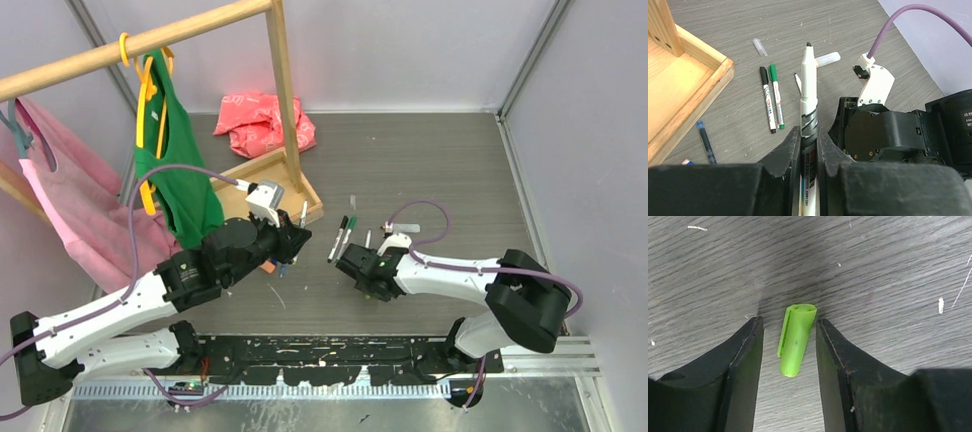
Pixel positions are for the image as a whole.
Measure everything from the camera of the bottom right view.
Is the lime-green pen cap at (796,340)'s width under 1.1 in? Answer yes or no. yes
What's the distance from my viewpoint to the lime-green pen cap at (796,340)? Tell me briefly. Looking through the camera, the lime-green pen cap at (796,340) is about 5.5 in away.
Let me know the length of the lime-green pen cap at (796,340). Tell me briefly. The span of the lime-green pen cap at (796,340) along its longest direction is 1.6 in.
